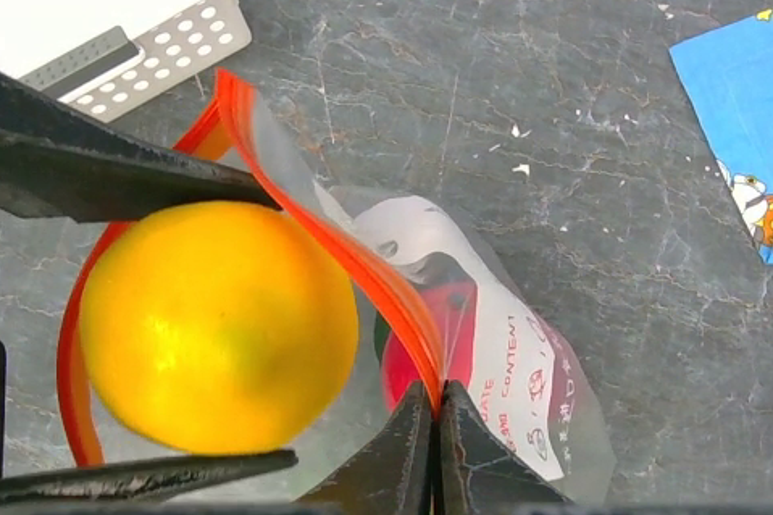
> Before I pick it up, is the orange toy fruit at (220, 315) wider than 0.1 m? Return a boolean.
False
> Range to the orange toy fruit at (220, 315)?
That's 0.128 m.
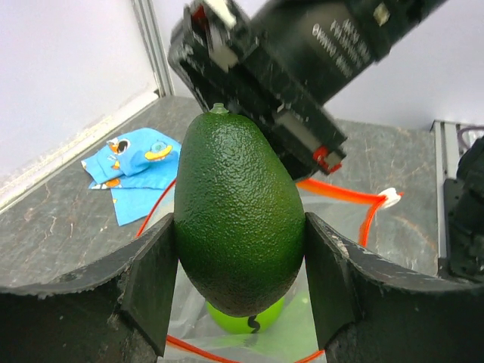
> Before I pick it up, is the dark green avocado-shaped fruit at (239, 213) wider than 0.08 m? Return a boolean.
False
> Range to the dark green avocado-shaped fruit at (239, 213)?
That's 0.113 m.
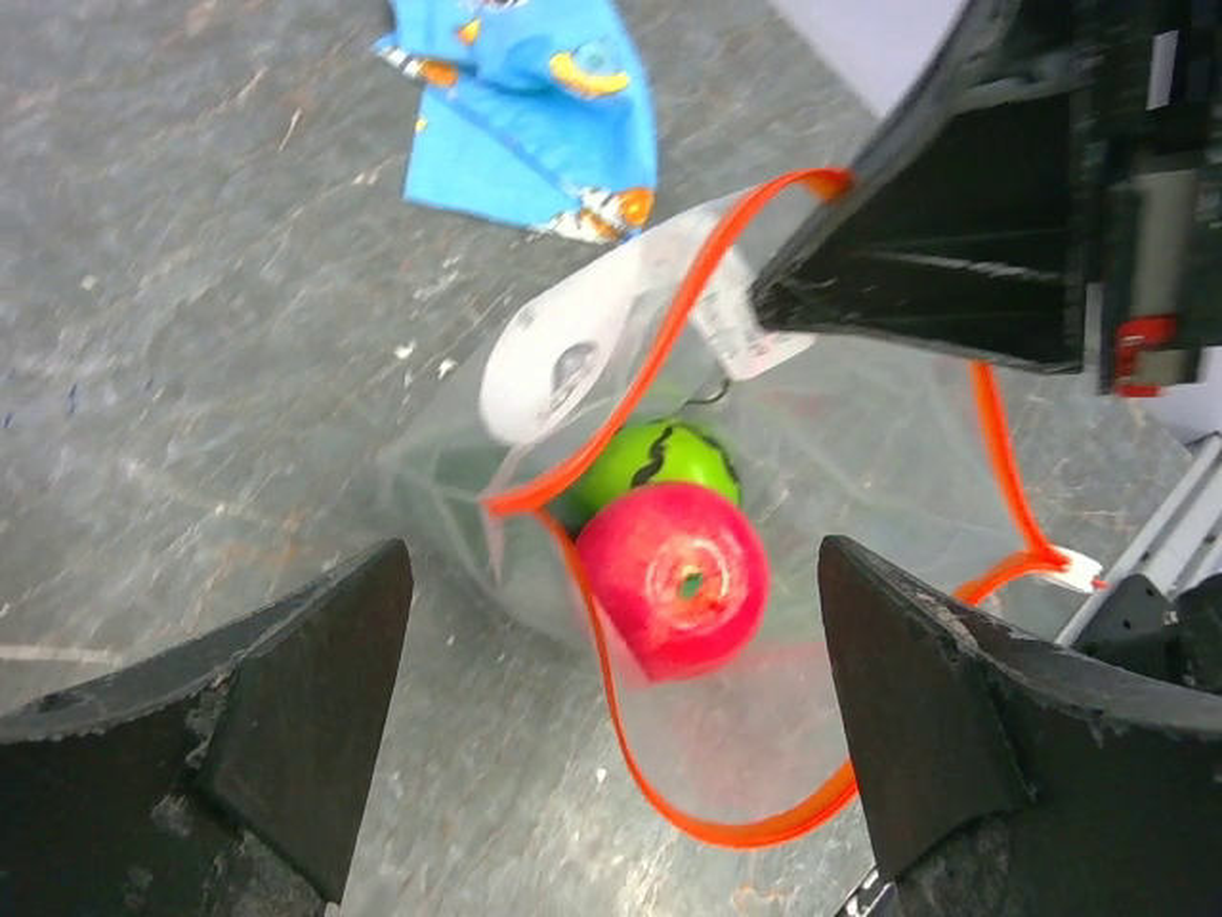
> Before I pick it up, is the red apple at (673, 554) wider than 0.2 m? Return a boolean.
False
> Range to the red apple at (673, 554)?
That's 0.272 m.
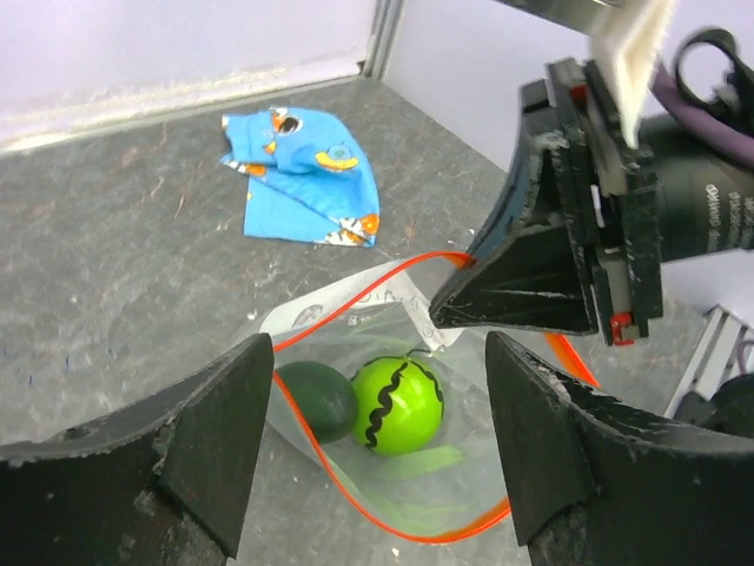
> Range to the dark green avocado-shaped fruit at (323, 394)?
That's 0.318 m.
